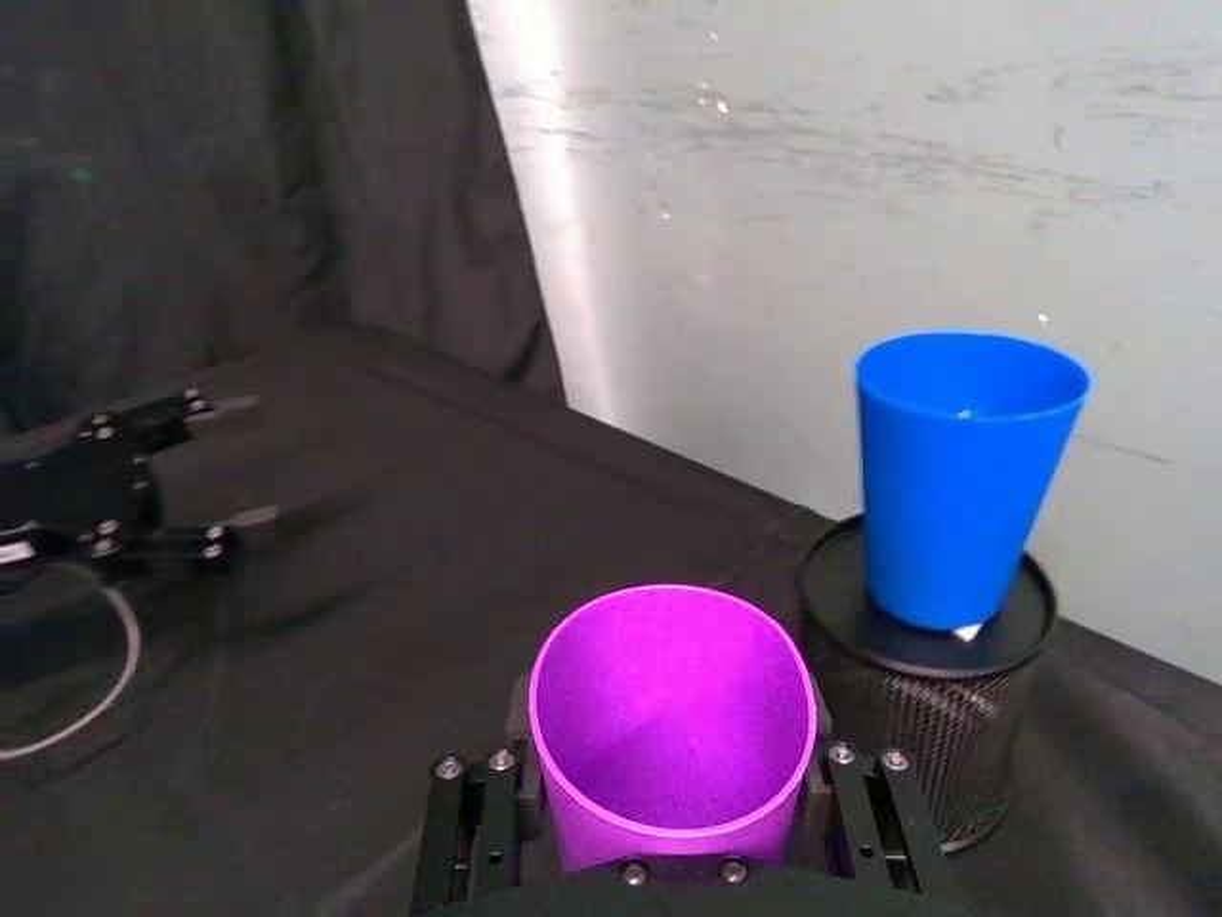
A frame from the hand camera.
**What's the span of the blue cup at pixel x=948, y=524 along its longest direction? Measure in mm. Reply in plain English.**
Estimated 93mm.

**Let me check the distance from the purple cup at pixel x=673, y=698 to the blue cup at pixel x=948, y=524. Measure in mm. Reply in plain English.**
I'd say 102mm.

